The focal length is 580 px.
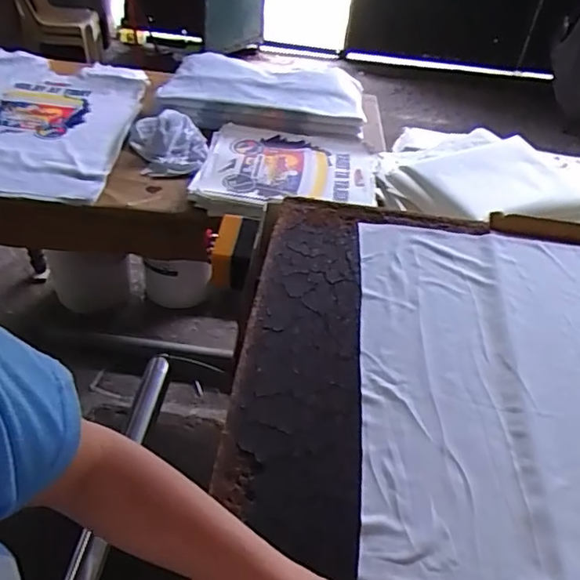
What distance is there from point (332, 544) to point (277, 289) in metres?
0.35

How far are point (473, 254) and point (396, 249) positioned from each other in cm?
11.6

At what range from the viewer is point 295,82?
64.10 inches

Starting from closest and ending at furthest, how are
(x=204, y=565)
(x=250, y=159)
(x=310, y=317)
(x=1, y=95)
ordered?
1. (x=204, y=565)
2. (x=310, y=317)
3. (x=250, y=159)
4. (x=1, y=95)

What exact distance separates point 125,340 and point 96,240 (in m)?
0.68

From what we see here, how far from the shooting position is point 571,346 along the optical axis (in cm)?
73.8

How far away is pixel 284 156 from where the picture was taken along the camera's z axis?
1390 mm

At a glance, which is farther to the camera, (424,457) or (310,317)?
(310,317)

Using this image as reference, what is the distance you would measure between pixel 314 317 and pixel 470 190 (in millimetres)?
743

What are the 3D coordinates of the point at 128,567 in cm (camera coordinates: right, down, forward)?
(-29.2, 50.5, 104.6)

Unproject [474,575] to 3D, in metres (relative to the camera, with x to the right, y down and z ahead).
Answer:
(0.169, 0.261, 0.526)

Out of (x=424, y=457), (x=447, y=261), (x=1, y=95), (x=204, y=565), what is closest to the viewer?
(x=204, y=565)

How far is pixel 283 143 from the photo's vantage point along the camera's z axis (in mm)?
1447

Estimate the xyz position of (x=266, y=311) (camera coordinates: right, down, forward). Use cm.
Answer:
(-3.1, 2.8, 75.1)

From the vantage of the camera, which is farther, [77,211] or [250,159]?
[250,159]

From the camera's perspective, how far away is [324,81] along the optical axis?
160.7 cm

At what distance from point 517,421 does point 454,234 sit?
13.60 inches

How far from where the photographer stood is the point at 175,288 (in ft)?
6.83

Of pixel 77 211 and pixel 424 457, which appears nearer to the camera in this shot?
pixel 424 457

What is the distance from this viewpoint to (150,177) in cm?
132.9

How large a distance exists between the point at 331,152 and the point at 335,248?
628 millimetres

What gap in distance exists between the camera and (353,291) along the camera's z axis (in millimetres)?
795

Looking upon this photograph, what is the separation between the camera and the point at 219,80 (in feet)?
5.32
